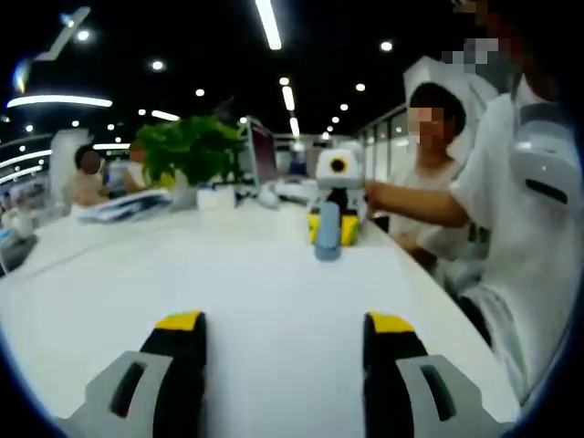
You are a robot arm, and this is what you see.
Input: distance from camera to the punch at (328, 239), in centimetres? Answer in JSON.
Output: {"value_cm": 19.4}
Input: Straight-line distance, the point at (357, 359) to the leafy plant at (192, 151), in centimetres? Answer in JSON.
Output: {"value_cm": 49.3}
Input: Does the point at (145, 108) lie farther from the camera than the leafy plant at (192, 151)? Answer in JSON.
Output: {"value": true}
Input: Can you tell how far the point at (220, 201) is from the camera, in centimetres? Answer in JSON.
Output: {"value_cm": 46.6}
Input: Estimate the distance from the camera to the point at (357, 359). (Unit: centimetres) Answer in JSON.
Output: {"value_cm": 8.8}
Input: How far does the point at (148, 302) lie from the point of view of this shot, in centimetres? Answer in JSON.
Output: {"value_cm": 12.1}
Input: In the actual world, the punch at (328, 239) is how far from the point at (338, 115), in centimetres? Answer in JSON.
Output: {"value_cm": 600.5}
